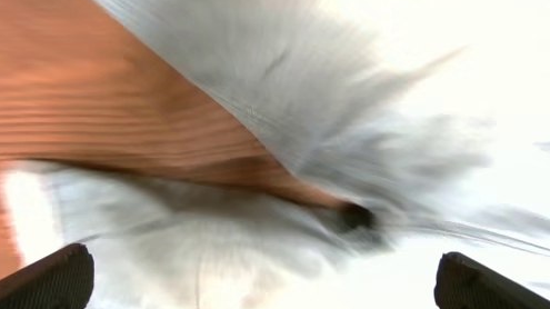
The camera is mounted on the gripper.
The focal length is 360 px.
Checking the surface at <76, 289> against the surface at <266, 120>, the one with less depth is the surface at <76, 289>.
Measured point to point, the surface at <450, 196> and the surface at <76, 289> are 27.8 cm apart.
Measured from the camera, the surface at <450, 196> is 29.3 cm away.
Comparing the surface at <353, 43> with the surface at <507, 276>, the object at greater depth is the surface at <507, 276>.
The 3D distance between the surface at <11, 45> and the surface at <15, 290> comes to 27.3 cm.
